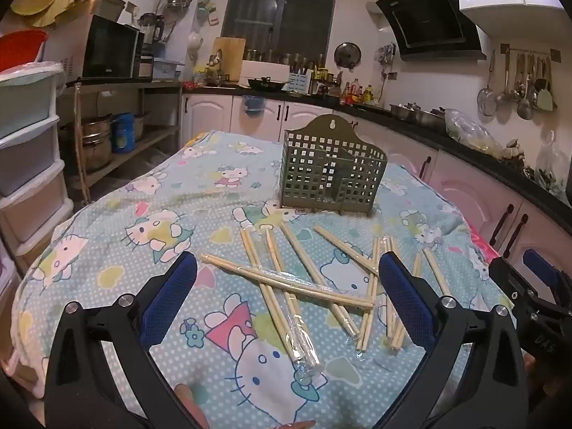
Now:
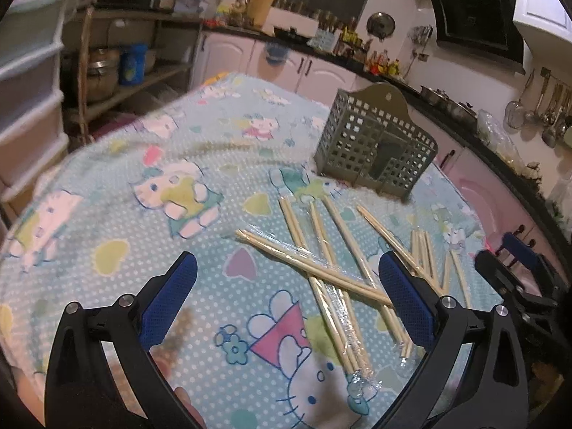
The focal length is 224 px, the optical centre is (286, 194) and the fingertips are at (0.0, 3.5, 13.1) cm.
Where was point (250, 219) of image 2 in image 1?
[215, 246]
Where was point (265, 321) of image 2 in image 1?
[219, 316]
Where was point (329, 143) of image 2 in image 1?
[282, 178]
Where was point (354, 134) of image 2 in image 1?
[301, 165]
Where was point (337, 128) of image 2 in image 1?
[285, 164]
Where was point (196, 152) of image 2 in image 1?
[175, 203]
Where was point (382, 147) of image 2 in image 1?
[338, 171]
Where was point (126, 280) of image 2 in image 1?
[121, 292]
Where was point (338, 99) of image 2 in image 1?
[286, 139]
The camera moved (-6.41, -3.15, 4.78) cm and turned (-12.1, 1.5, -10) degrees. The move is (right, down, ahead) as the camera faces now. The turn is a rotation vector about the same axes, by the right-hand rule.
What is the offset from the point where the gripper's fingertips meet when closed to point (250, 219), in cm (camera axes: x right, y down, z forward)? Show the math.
Same point in image 1: (215, 246)
Lens distortion: too large to triangulate
Depth ≈ 21.2 cm
Right of the camera = (x − centre x) × depth ÷ focal length = (250 − 286) × 21.2 ÷ 224 = -3.4 cm
Down from the camera = (y − centre y) × depth ÷ focal length = (219 − 194) × 21.2 ÷ 224 = 2.4 cm
Offset = (right, down, depth) − fingertips = (-3.4, 2.4, 21.2) − (0.0, 3.5, 13.1) = (-3.4, -1.1, 8.1) cm
Between the fingers? no
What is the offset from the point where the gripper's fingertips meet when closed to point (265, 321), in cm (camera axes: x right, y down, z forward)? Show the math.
Same point in image 1: (219, 316)
Lens distortion: noticeable, but triangulation still works here
Without the rotation = (219, 316) rotated by (12.1, -1.5, 10) degrees = (203, 249)
Shift in y = 249 − 321 = -72 px
Pixels from centre = 249 − 194 = 55 px
Depth = (focal length × move down − pixels from centre × move ahead) ÷ shift = (224 × (-3.15) − 55 × 4.78) ÷ (-72) = (-705.6 − 262.9) ÷ (-72) = -968.5 ÷ (-72) = 13.5 cm
Right of the camera ≈ -1.5 cm
Down from the camera ≈ 8.7 cm
Offset = (right, down, depth) − fingertips = (-1.5, 8.7, 13.5) − (0.0, 3.5, 13.1) = (-1.5, 5.2, 0.4) cm
Between the fingers? no
